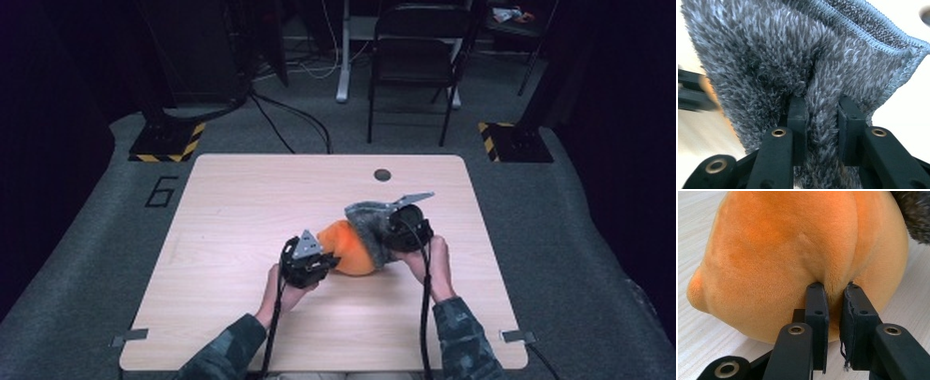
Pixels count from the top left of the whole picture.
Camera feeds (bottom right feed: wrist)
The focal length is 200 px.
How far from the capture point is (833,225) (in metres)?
0.10

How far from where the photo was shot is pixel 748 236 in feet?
0.38

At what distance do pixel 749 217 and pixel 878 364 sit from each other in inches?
3.81

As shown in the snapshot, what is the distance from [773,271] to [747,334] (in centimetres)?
4.4

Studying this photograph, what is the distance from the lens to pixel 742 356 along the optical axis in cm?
15.6

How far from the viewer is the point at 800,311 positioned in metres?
0.09

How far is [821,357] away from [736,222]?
8.2 cm

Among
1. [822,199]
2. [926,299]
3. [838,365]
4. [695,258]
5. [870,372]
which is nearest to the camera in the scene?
[870,372]

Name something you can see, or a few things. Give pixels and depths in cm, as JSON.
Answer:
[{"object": "orange plush", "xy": [804, 237], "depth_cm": 11.0}]

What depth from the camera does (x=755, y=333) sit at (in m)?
0.12

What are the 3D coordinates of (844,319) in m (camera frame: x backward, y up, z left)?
(-0.090, -0.015, -0.018)

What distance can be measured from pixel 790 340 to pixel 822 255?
0.04 metres

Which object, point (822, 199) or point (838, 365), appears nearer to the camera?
point (822, 199)

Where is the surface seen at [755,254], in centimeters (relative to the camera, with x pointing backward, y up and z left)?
(-11.7, 1.8, 2.7)

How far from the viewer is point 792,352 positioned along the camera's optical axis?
6.1 cm

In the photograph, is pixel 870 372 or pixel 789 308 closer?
pixel 870 372

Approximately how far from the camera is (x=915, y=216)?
146 millimetres

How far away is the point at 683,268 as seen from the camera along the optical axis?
8.54 inches
